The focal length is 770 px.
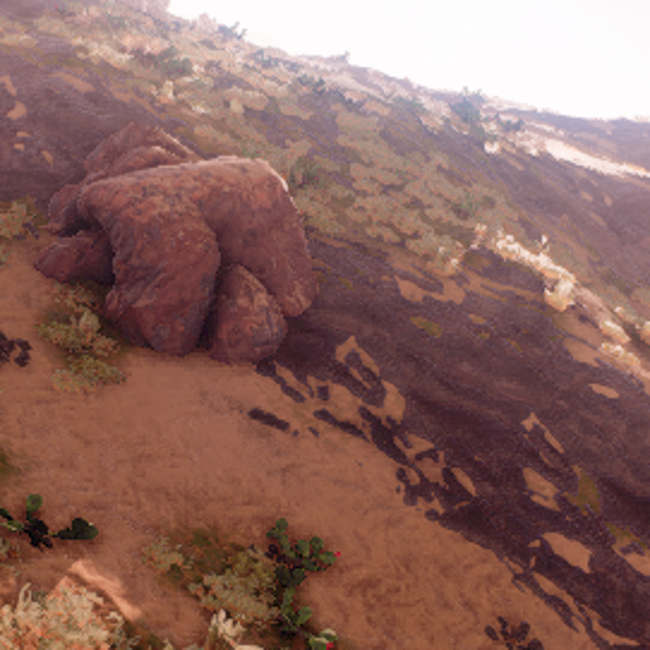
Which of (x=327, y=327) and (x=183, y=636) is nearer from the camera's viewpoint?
(x=183, y=636)

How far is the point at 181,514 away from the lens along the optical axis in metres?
7.62

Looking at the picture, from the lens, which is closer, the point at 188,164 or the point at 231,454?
the point at 231,454

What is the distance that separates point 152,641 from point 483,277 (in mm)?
11412

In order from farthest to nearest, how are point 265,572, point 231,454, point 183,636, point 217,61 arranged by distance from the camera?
point 217,61 → point 231,454 → point 265,572 → point 183,636

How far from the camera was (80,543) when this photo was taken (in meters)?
6.26

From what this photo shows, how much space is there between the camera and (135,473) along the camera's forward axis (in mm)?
7956

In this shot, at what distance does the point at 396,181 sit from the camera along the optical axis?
63.3 ft

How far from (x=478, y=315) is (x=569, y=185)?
42.5 feet

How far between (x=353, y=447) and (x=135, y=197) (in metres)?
4.79

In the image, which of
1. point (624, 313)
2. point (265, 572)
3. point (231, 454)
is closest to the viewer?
point (265, 572)

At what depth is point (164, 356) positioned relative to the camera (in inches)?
423

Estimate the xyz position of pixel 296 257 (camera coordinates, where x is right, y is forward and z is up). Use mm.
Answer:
(-530, 12948, 1018)

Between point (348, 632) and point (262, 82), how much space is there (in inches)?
682

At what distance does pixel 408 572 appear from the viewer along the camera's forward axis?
28.5ft

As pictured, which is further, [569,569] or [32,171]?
[32,171]

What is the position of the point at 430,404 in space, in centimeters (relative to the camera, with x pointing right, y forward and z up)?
(155, 1182, -126)

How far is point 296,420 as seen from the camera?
1055cm

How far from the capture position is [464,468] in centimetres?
1090

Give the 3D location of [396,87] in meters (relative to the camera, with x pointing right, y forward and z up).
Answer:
(2.56, 32.03, 8.86)

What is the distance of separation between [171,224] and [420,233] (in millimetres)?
6867

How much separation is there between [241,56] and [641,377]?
15.9m

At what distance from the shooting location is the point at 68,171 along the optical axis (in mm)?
14188
